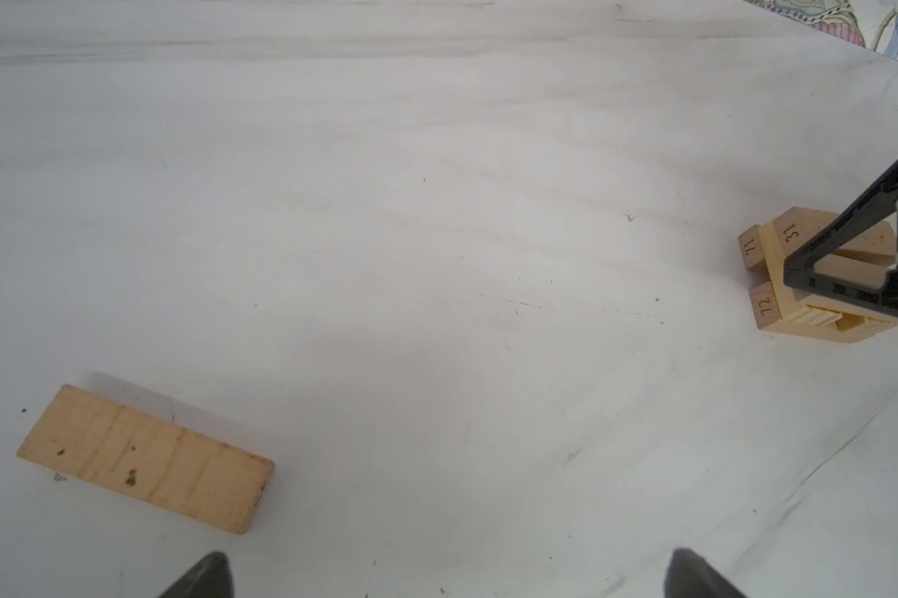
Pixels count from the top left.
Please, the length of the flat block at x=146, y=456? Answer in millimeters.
I make the flat block at x=146, y=456 about 76 millimetres.

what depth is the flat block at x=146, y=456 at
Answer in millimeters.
The flat block at x=146, y=456 sits about 153 millimetres away.

